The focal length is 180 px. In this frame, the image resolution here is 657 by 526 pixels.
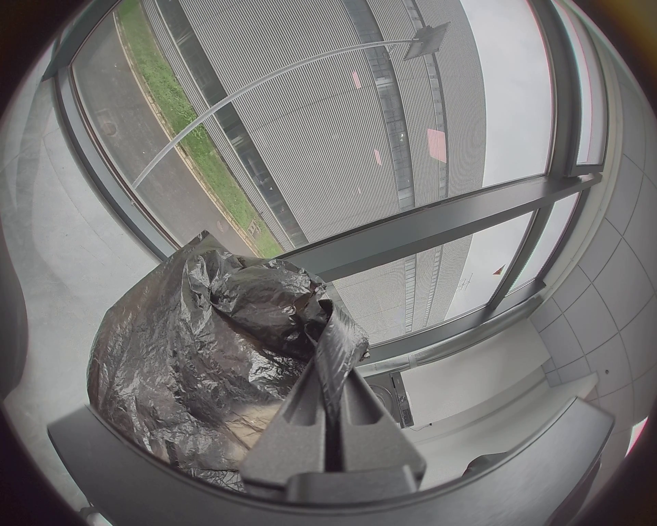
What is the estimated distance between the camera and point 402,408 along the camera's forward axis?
1.36m

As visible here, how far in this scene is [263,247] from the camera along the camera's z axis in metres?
0.74

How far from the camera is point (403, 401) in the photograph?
4.567 feet
